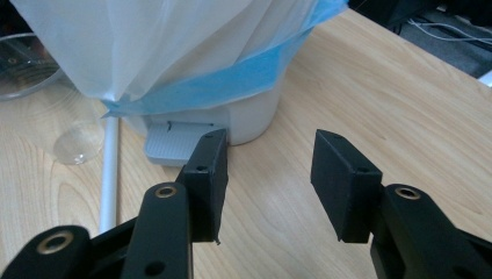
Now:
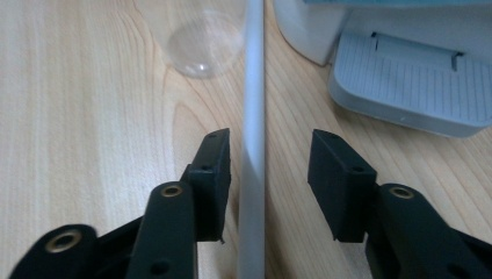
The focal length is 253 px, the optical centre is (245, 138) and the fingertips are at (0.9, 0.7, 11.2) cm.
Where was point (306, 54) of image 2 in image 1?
[143, 135]
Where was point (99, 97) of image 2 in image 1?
[1, 191]
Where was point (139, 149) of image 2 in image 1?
[33, 218]
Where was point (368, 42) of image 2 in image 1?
[165, 126]
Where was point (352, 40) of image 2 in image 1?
[155, 126]
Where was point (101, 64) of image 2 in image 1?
[3, 169]
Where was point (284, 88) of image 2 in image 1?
[133, 159]
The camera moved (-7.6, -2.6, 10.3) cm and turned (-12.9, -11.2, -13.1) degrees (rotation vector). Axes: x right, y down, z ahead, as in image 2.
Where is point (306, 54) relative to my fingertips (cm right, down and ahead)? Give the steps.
Match in image 1: (143, 135)
Lens distortion: small
Corrected for the turn = (143, 135) rotated by (12.9, 11.2, 13.1) degrees = (204, 62)
Shift in x = 204 - 306 = -102 px
Pixels from centre = 204 - 245 = -41 px
Depth = (focal length · move right - pixels from centre · move ahead) / shift = (253 · (-7.6) - (-41) · 10.3) / (-102) = (-1922.8 - (-422.3)) / (-102) = -1500.5 / (-102) = 14.7 cm
Right of the camera = (x - centre x) · depth / focal length = (306 - 245) · 14.7 / 253 = 3.5 cm
Down from the camera = (y - centre y) · depth / focal length = (54 - 138) · 14.7 / 253 = -4.9 cm
From the fingertips = (right, down, depth) - fingertips = (3.5, -4.9, 14.7) - (0.9, 0.7, 11.2) = (2.6, -5.6, 3.5) cm
Between the fingers? no
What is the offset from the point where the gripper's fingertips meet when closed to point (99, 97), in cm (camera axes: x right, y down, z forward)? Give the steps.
Match in image 1: (1, 191)
Lens distortion: small, but the point shifts too little to triangulate reliably
Depth by eye ≈ 14.3 cm
Right of the camera = (x - centre x) · depth / focal length = (99 - 245) · 14.3 / 253 = -8.3 cm
Down from the camera = (y - centre y) · depth / focal length = (97 - 138) · 14.3 / 253 = -2.3 cm
From the fingertips = (right, down, depth) - fingertips = (-8.3, -2.3, 14.3) - (0.9, 0.7, 11.2) = (-9.2, -3.0, 3.1) cm
Between the fingers? no
